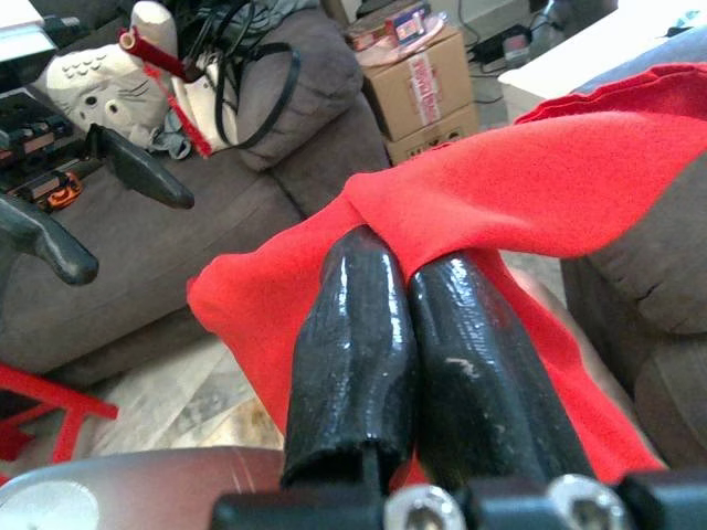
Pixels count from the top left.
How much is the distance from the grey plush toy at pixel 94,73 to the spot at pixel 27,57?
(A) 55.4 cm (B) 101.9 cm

(B)

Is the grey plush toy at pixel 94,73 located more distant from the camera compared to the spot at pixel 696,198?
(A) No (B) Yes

(B)

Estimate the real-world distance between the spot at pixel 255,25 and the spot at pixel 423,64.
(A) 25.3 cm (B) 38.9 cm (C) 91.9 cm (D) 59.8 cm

(B)

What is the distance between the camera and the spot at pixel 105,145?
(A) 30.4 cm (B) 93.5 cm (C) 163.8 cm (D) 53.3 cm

(A)

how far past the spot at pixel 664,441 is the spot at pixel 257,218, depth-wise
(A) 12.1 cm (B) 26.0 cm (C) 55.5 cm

(C)

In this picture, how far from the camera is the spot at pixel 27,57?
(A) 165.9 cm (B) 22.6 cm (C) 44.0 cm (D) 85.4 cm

(B)

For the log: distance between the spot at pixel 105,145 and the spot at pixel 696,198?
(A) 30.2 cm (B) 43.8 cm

(B)

